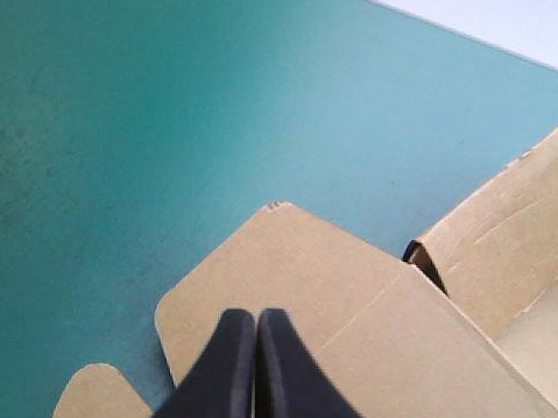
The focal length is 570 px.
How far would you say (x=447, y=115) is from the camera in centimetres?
57.9

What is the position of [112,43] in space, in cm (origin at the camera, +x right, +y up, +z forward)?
(-16.7, 16.6, 56.9)

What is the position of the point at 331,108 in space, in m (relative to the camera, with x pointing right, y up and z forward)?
(0.051, 0.098, 0.564)

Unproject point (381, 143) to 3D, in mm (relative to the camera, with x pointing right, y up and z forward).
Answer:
(97, 62, 550)

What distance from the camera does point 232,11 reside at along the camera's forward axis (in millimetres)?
616

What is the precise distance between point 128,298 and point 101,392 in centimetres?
7.4

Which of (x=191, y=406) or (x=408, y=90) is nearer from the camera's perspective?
(x=191, y=406)

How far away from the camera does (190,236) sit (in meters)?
0.473

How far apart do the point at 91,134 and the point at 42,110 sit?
5.3cm

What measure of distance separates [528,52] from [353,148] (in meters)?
0.248

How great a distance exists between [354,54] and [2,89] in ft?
1.145

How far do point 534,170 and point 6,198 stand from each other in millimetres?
413

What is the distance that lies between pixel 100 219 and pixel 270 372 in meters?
0.403

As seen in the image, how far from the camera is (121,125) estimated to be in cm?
52.0

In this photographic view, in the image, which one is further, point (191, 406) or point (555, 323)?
point (555, 323)

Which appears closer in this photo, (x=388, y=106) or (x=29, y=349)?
(x=29, y=349)

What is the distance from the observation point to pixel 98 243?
1.501ft

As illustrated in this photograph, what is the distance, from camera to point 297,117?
553 mm

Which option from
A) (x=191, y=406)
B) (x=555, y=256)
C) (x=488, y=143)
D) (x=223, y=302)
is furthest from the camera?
(x=488, y=143)

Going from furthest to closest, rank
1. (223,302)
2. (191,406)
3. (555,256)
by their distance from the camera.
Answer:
(555,256)
(223,302)
(191,406)

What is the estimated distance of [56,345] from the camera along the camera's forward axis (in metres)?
0.412

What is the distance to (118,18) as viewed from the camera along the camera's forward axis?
1.928ft

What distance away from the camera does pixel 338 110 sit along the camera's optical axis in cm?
56.5
